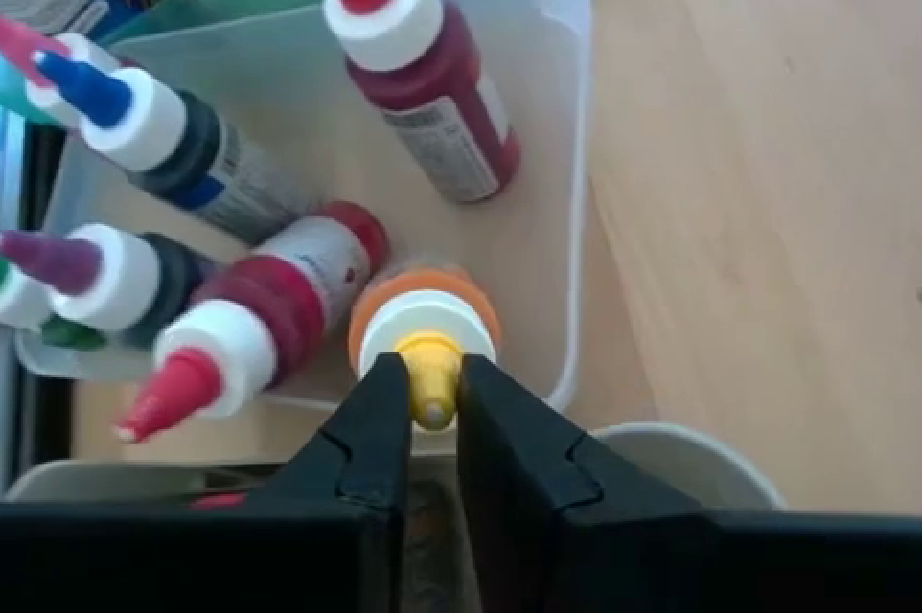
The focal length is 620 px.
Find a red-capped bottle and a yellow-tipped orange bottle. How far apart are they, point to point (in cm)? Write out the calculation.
Red-capped bottle: at (399, 27), depth: about 14.5 cm
Yellow-tipped orange bottle: at (426, 318), depth: about 11.3 cm
Gap across the image: about 6.6 cm
Depth gap = 14.5 - 11.3 = 3.2 cm
Total distance = sqrt(gap across the image^2 + depth gap^2) = sqrt(6.6^2 + 3.2^2) = 7.3 cm
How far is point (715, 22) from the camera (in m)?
0.211
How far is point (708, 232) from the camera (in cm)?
19.4
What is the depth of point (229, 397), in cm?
15.1
